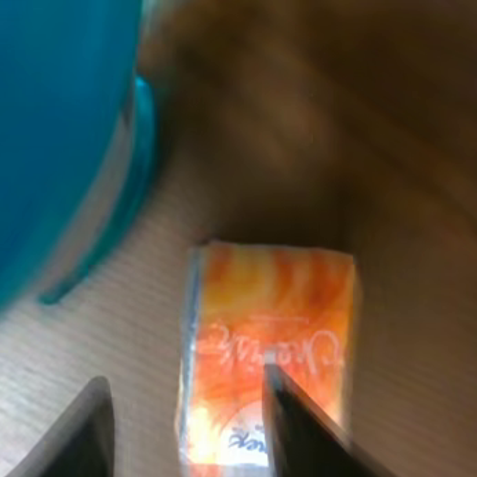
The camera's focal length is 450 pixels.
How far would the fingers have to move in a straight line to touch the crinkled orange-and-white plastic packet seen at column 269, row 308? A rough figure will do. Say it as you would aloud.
Six centimetres.
